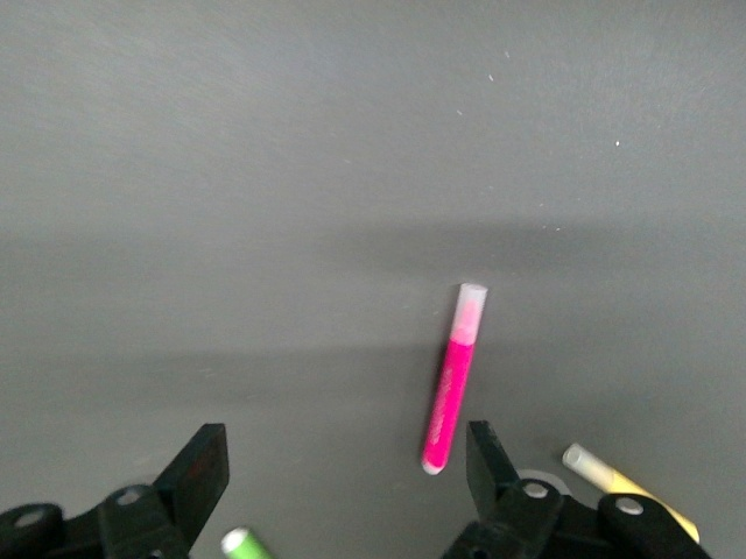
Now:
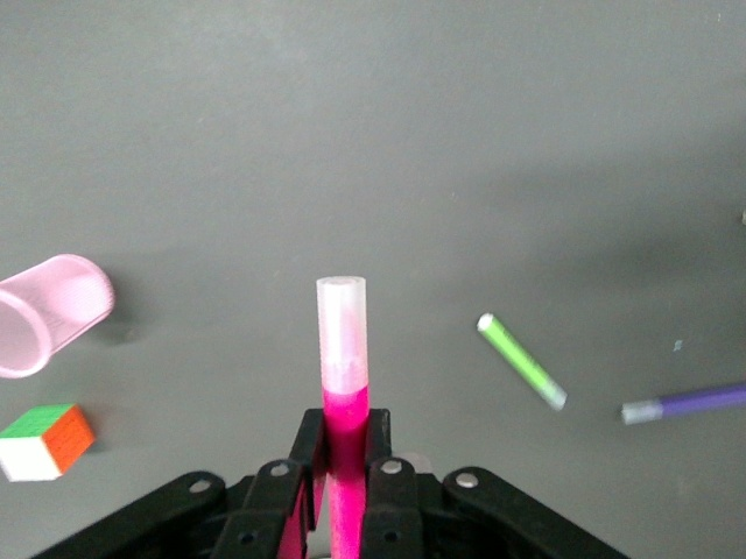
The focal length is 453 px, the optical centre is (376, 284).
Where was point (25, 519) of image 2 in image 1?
out of view
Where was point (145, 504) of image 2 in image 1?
on the gripper
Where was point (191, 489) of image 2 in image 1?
on the gripper
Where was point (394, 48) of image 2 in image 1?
[138, 163]
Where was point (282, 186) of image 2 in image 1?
out of view
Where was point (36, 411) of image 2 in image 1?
out of view
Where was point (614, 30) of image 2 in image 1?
[436, 216]
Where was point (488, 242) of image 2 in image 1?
[251, 439]
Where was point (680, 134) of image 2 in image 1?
[501, 353]
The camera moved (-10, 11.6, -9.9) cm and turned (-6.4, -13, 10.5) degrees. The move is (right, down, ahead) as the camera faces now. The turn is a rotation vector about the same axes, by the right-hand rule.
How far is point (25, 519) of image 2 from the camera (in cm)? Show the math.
Match in image 1: out of view, so can't triangulate
Estimated depth ≈ 65.2 cm
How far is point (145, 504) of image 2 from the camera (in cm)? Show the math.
Match in image 1: it moves with the camera, so can't triangulate
Estimated depth ≈ 10.3 cm
